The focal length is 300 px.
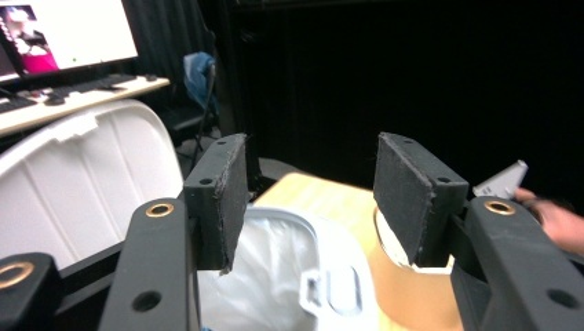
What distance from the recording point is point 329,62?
1336 mm

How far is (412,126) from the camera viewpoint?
1197mm

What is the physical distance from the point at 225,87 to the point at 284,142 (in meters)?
0.45

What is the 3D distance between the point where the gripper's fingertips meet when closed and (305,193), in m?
0.64

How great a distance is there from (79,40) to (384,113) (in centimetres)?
179.9

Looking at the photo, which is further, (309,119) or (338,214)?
(309,119)

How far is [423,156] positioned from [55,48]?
2203 mm

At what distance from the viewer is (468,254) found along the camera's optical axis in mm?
74

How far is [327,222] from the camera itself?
0.27m

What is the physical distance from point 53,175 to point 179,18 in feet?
8.28

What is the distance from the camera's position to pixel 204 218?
8.0 cm

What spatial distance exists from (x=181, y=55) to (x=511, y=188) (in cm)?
242.3

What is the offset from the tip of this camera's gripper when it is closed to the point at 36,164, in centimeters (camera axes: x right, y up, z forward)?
(-13.2, 0.2, 3.0)

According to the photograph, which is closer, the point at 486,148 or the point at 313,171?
the point at 486,148

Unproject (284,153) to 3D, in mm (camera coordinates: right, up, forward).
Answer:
(-46, 72, 1794)

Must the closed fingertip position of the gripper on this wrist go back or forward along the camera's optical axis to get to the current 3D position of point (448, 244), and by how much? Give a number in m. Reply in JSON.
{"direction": "back", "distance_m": 0.030}

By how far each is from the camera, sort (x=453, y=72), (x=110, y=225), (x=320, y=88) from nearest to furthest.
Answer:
(x=110, y=225), (x=453, y=72), (x=320, y=88)

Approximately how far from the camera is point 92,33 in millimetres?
1799

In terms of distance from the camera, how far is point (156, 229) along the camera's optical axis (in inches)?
2.63

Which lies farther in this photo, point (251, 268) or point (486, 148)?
point (486, 148)

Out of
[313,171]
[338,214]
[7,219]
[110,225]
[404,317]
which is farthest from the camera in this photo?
[313,171]

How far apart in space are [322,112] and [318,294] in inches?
52.25

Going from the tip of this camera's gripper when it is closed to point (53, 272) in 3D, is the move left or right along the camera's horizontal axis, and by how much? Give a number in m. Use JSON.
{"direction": "left", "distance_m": 0.058}

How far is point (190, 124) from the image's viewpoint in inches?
79.13

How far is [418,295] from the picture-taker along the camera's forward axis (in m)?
0.38

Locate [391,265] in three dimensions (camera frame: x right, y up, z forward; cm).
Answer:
(13.0, -13.0, 38.8)

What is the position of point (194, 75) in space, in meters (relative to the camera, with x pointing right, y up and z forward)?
(-0.674, 0.627, 2.066)
